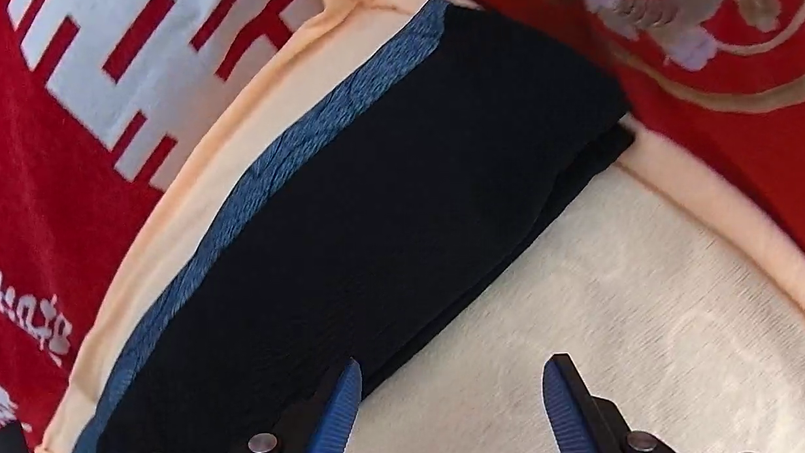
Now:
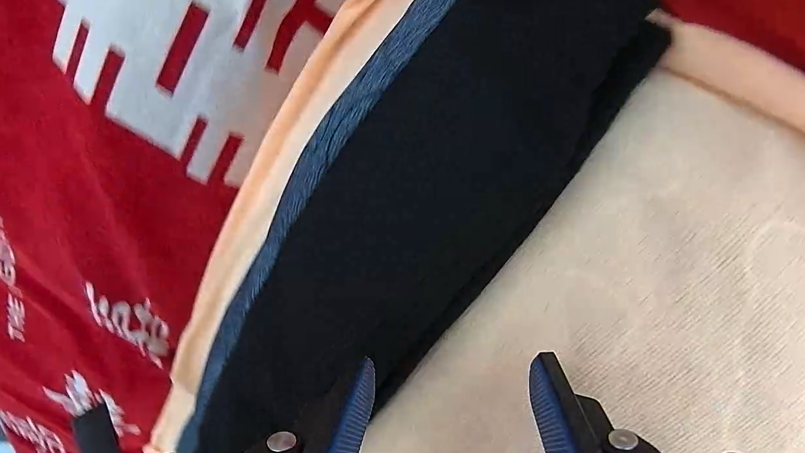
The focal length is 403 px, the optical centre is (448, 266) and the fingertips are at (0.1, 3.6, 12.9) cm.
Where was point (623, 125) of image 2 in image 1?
[575, 212]
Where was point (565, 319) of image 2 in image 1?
[505, 378]
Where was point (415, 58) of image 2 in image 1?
[380, 102]
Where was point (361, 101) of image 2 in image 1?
[316, 136]
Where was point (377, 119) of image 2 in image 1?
[327, 159]
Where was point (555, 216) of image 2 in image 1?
[499, 287]
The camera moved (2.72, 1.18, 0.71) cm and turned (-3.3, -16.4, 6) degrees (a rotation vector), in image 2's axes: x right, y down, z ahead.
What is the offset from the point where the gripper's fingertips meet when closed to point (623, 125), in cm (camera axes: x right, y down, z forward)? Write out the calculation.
Match in image 1: (575, 212)
Lens distortion: too large to triangulate
Depth by eye ≈ 12.3 cm
Right of the camera ≈ 6.0 cm
Down from the camera ≈ -4.8 cm
From the fingertips = (right, down, depth) − fingertips = (6.0, -4.8, 12.3) − (0.1, 3.6, 12.9) = (5.9, -8.4, -0.6) cm
Between the fingers? no
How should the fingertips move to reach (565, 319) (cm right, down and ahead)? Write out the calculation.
Match in image 1: (505, 378)
Lens distortion: small
Corrected for the turn = (505, 378) rotated by (3.3, 16.4, -6) degrees = (641, 349)
Shift in x = 641 − 565 = 76 px
Pixels from centre = 641 − 448 = 193 px
Depth = (focal length × move right − pixels from centre × move ahead) ÷ shift = (403 × 2.72 − 193 × 0.71) ÷ 76 = (1096.16 − 137.03) ÷ 76 = 959.13 ÷ 76 = 12.6 cm
Right of the camera = (x − centre x) × depth ÷ focal length = (565 − 448) × 12.6 ÷ 403 = 3.7 cm
Down from the camera = (y − centre y) × depth ÷ focal length = (319 − 266) × 12.6 ÷ 403 = 1.7 cm
From the fingertips = (right, down, depth) − fingertips = (3.7, 1.7, 12.6) − (0.1, 3.6, 12.9) = (3.6, -1.9, -0.3) cm
Between the fingers? no
